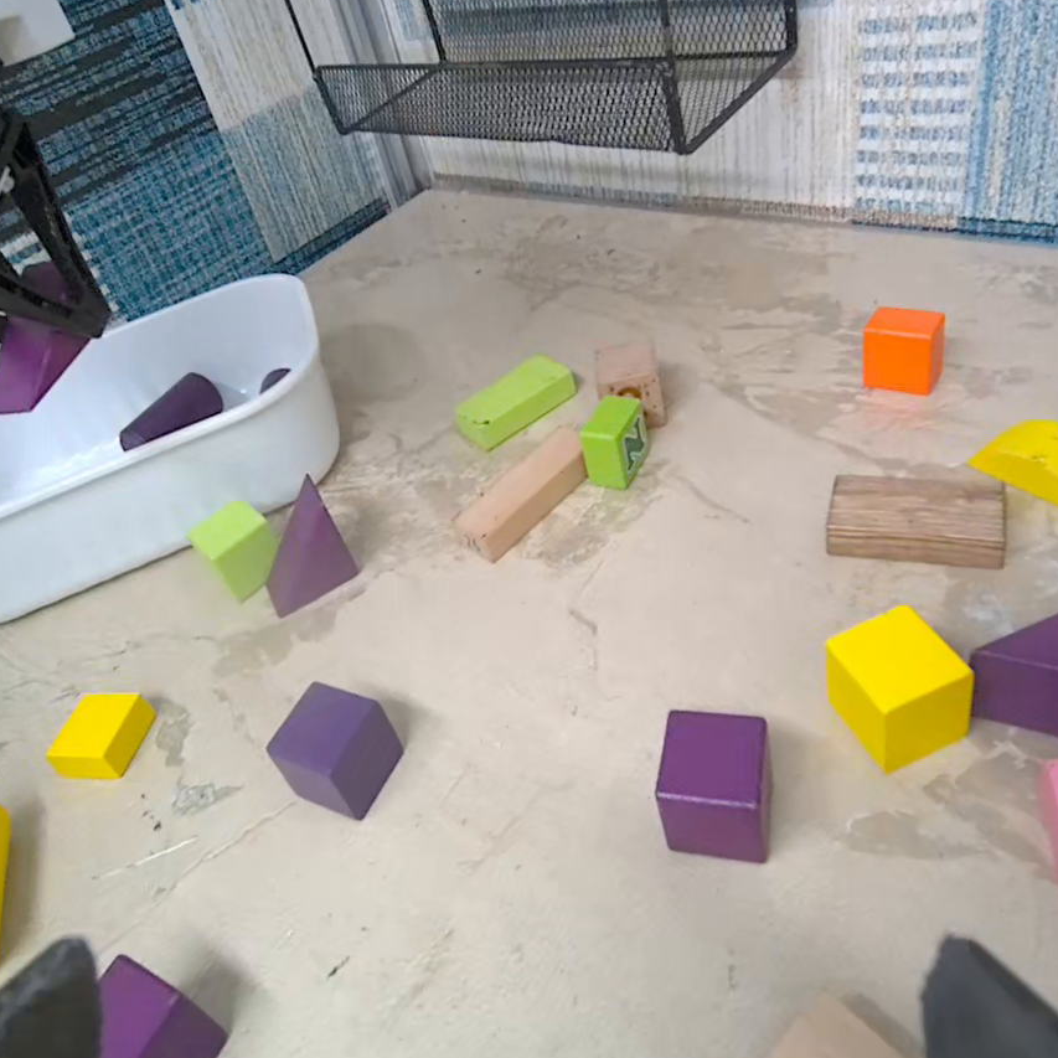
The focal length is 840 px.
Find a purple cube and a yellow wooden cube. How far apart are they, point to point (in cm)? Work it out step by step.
Purple cube: pixel (715, 751), depth ≈ 24.7 cm
Yellow wooden cube: pixel (896, 677), depth ≈ 24.8 cm
Difference across the image ≈ 5.8 cm
Depth difference = 24.8 − 24.7 = 0.1 cm
Straight-line distance = √(difference across the image² + depth difference²) = √(5.8² + 0.1²) = 5.8 cm
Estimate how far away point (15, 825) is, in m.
0.339
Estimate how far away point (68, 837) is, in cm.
32.7
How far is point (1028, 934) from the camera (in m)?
0.219
